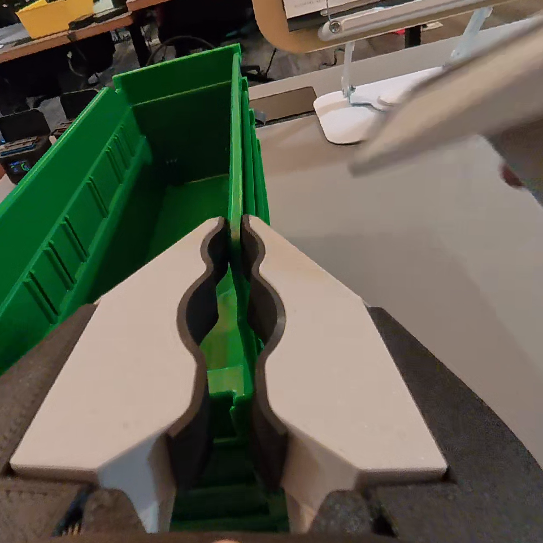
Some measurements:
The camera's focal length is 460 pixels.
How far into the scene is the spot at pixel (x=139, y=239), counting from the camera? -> 324 millimeters from the camera.
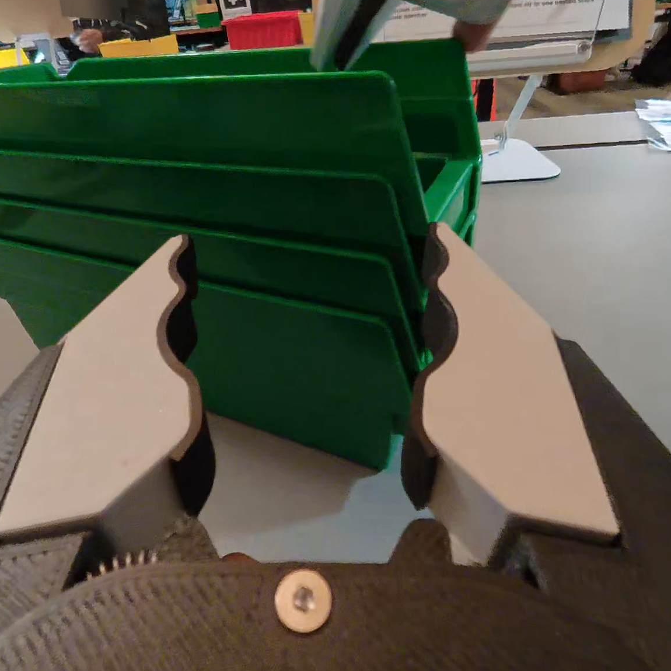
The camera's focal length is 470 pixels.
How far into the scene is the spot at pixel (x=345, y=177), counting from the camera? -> 140 millimeters from the camera.
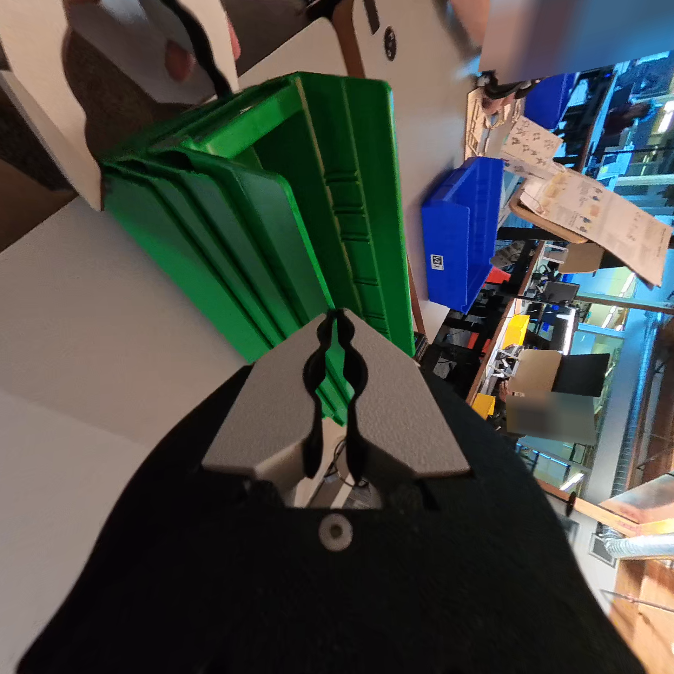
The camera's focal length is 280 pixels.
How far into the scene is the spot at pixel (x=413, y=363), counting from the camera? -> 96 millimeters from the camera.
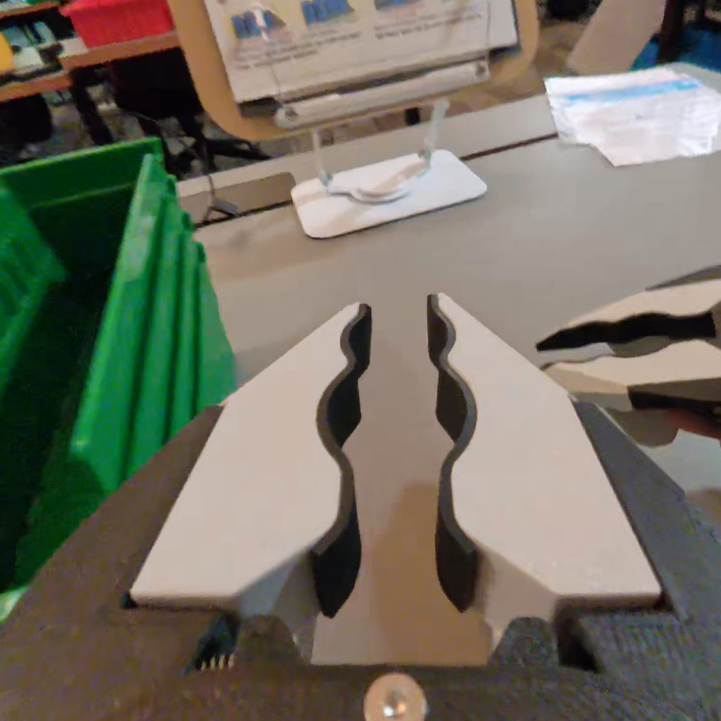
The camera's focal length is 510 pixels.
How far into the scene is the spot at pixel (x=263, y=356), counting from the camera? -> 456 millimeters from the camera.
